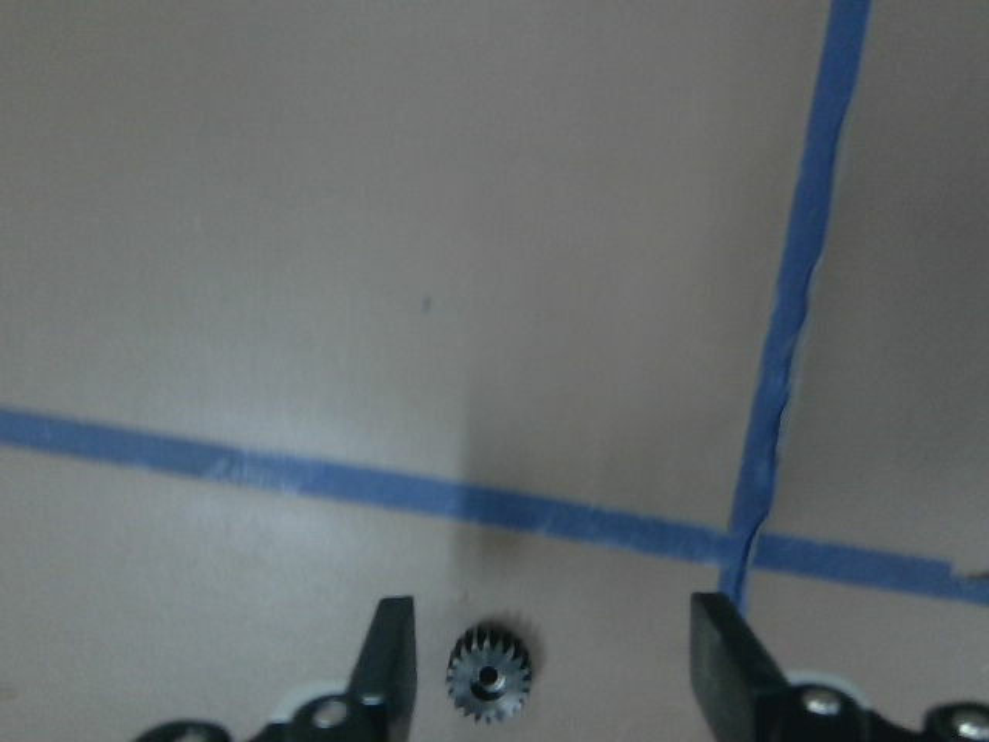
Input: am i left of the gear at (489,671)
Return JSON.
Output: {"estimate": false}
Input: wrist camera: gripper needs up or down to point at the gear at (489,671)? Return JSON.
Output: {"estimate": "down"}
